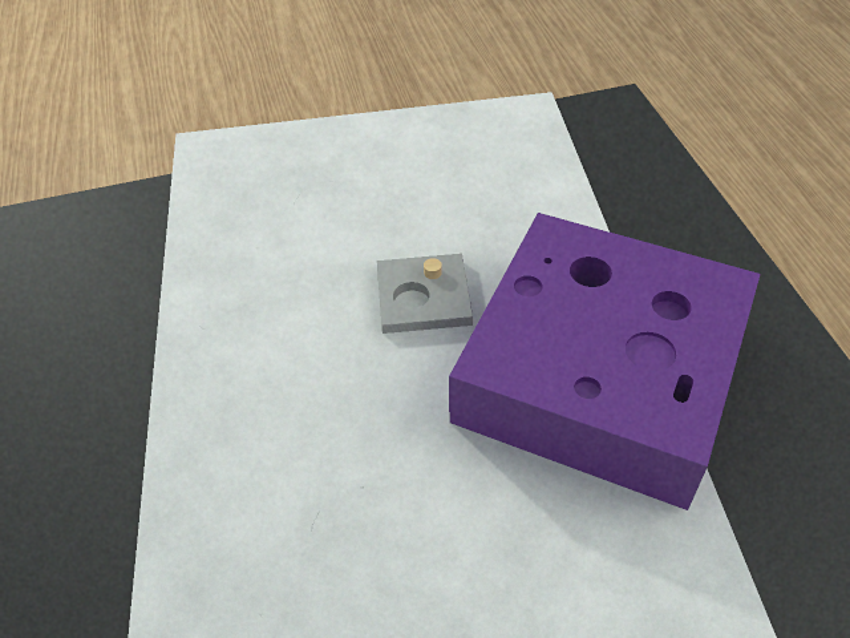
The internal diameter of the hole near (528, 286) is 2 centimetres.
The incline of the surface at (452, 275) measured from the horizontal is 0 deg.
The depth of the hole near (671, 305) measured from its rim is 1 centimetre.
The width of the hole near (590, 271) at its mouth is 3 centimetres.
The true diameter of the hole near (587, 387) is 2 centimetres.
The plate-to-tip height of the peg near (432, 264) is 1 centimetre.
